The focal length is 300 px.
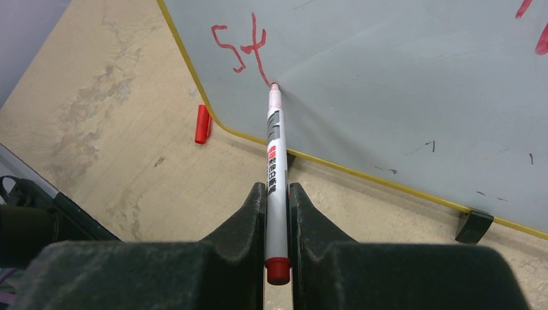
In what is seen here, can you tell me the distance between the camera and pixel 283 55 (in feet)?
0.58

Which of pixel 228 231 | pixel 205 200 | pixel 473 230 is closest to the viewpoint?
pixel 228 231

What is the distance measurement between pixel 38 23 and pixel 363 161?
22.49 inches

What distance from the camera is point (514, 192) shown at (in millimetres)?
161

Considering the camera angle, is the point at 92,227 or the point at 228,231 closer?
the point at 228,231

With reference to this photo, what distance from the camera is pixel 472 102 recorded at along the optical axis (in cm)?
13.7

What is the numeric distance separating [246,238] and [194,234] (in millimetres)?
221

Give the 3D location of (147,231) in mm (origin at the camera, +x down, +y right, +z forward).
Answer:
(79, -130, 308)

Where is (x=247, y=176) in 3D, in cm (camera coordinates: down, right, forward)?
(2.1, -2.5, 28.6)

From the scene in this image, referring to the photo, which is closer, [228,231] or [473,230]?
[228,231]

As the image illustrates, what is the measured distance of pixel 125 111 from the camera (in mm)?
376

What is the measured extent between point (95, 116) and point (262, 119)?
271 millimetres

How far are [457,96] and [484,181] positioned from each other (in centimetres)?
6.2

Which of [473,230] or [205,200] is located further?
[205,200]

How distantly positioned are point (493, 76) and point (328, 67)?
0.08 metres

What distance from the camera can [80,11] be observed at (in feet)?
1.58

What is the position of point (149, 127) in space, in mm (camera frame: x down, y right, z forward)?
(-32, -145, 351)

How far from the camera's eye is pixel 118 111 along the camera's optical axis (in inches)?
14.95

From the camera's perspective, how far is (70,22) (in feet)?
1.59

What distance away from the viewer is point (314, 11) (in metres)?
0.15

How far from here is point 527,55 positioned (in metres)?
0.11

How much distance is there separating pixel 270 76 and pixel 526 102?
5.41 inches

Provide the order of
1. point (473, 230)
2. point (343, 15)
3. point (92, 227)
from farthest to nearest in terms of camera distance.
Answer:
point (92, 227) > point (473, 230) > point (343, 15)
